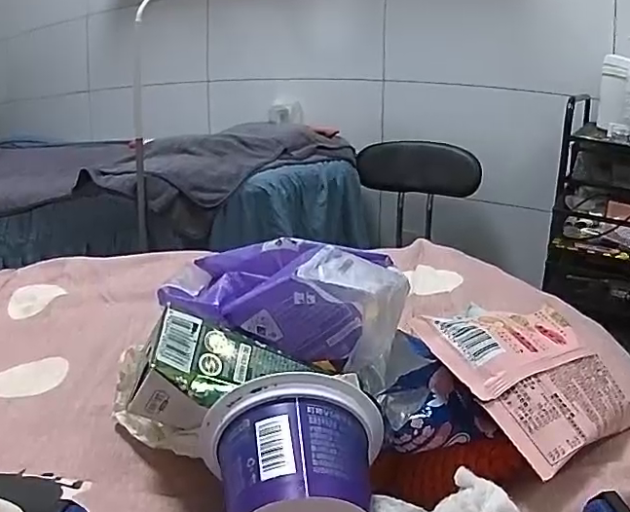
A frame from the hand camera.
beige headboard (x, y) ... not found
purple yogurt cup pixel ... 296,474
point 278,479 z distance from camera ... 23.5 centimetres
